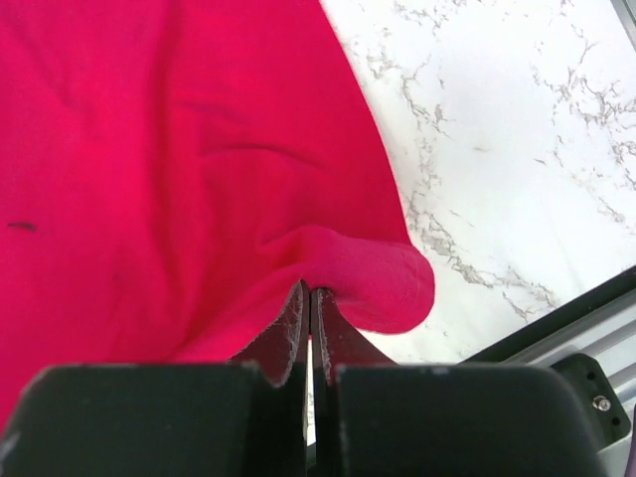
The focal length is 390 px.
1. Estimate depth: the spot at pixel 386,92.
Approximately 28.0 cm.
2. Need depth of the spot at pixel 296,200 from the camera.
About 27.9 cm.
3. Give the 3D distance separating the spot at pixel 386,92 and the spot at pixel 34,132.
About 25.7 cm apart.
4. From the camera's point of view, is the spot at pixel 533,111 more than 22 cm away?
yes
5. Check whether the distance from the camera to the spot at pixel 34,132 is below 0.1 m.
no
